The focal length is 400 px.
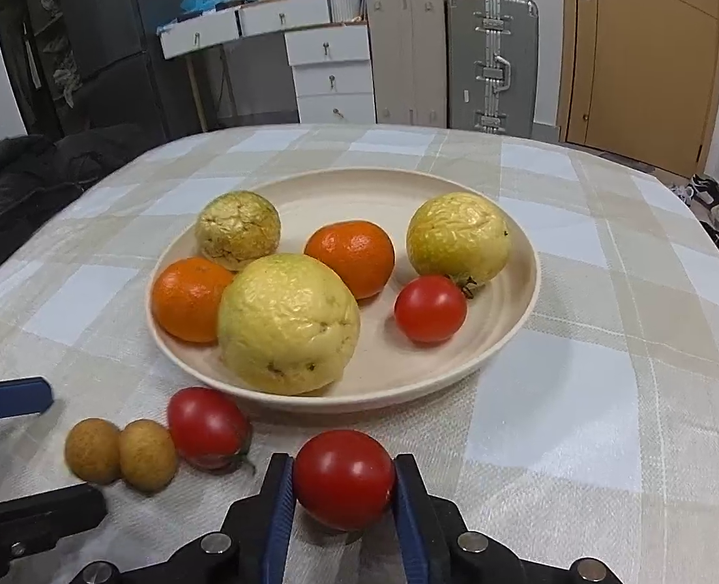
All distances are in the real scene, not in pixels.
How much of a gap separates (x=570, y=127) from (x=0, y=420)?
249.3 centimetres

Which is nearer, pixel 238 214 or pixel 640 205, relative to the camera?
pixel 238 214

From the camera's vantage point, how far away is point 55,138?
6.859ft

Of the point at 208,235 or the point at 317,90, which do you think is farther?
the point at 317,90

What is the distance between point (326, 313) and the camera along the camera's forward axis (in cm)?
13.7

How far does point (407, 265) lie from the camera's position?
0.743 ft

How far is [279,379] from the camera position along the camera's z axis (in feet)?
0.442

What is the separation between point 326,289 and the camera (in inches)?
5.58

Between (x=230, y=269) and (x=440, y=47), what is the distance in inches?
65.11

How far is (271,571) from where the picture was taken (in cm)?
6.4

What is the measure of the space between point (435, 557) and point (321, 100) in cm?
191.3

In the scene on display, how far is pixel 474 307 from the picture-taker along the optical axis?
19.7 cm

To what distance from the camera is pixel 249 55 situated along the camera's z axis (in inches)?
77.55

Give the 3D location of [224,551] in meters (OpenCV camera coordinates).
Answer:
(-0.027, 0.050, 0.063)

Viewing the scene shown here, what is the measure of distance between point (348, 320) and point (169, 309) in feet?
0.282

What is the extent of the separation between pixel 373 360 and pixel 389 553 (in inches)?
3.32

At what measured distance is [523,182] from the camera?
335 millimetres

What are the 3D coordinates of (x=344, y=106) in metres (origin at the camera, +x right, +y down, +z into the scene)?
(-0.059, -0.866, 1.713)

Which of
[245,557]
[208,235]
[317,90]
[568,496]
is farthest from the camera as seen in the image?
[317,90]

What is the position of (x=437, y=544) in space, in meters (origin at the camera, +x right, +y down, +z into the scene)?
(0.017, 0.051, 0.069)

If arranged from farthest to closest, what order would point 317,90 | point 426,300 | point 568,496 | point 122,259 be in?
point 317,90
point 122,259
point 426,300
point 568,496

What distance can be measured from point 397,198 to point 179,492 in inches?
8.98
